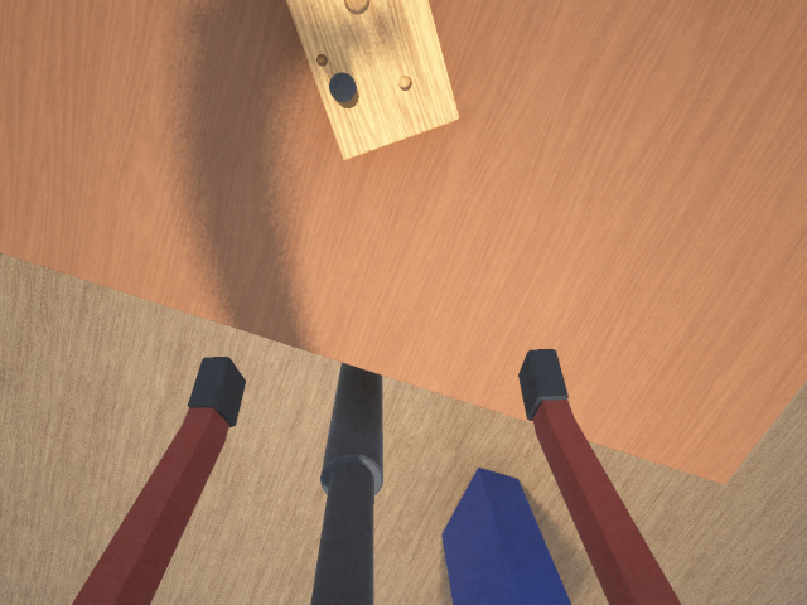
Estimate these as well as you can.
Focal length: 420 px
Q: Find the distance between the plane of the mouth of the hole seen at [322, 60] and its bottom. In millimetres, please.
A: 10 millimeters
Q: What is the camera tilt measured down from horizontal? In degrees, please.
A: 70 deg
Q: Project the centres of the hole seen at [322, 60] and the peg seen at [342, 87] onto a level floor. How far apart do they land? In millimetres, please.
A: 36 millimeters
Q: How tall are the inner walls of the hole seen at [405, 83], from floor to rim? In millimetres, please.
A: 8 millimeters
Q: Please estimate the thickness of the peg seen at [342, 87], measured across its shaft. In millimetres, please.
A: 22 millimeters
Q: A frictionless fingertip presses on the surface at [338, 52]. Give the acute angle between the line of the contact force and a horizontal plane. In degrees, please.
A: 90 deg
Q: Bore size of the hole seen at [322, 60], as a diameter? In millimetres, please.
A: 10 millimeters
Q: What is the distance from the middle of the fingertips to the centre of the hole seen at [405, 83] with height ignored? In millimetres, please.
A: 128 millimeters
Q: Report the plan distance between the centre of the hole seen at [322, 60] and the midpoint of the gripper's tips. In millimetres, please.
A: 152 millimeters
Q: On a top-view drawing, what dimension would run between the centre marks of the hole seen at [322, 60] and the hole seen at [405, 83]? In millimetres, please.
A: 78 millimeters
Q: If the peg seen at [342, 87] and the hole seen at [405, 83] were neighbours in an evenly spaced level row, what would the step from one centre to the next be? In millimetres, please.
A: 55 millimeters
